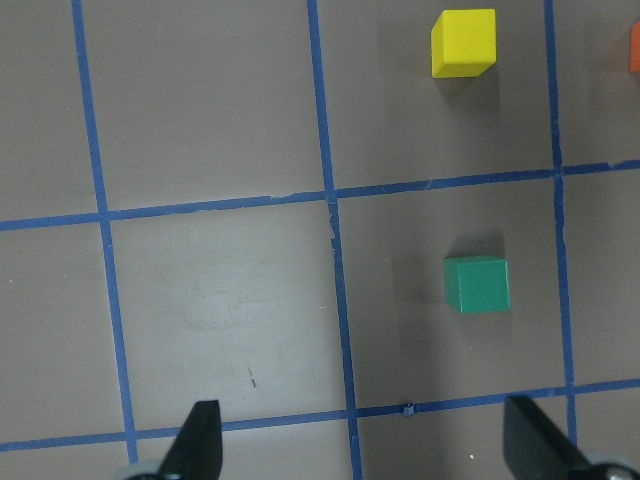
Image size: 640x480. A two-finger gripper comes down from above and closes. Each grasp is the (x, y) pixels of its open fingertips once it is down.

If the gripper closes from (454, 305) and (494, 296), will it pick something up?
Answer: No

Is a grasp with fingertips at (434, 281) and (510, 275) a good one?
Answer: Yes

